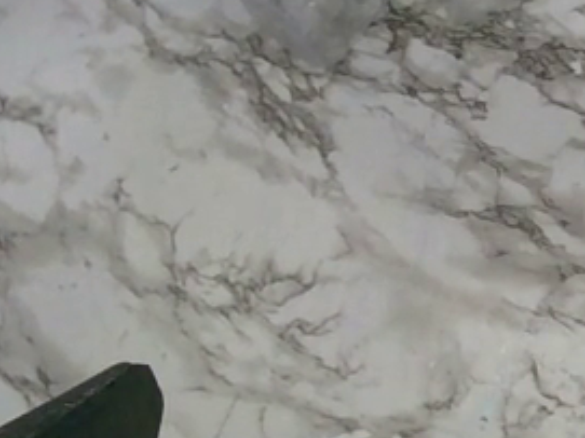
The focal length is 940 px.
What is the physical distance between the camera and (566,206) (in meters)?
0.472

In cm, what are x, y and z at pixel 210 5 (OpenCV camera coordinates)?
(-4.8, -13.3, 61.2)

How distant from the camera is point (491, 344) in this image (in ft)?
1.523

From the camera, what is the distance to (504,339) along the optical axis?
0.462 meters

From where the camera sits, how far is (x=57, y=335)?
571 millimetres

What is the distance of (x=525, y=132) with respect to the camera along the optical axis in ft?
1.627

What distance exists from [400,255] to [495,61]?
0.123 meters

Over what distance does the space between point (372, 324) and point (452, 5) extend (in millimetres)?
193

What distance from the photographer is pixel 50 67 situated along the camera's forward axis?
2.118ft

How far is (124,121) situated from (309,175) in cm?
13.4

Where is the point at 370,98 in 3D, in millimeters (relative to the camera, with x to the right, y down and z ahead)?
(46, -69, 543)

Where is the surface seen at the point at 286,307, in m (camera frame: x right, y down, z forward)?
(-0.002, 0.048, 0.518)

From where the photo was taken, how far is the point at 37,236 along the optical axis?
1.972ft

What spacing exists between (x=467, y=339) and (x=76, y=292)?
0.779 feet

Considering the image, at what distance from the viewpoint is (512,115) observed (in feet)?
1.649

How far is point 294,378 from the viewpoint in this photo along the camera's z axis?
19.73 inches

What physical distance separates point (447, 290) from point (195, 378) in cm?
14.7

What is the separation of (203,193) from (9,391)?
15.9 cm
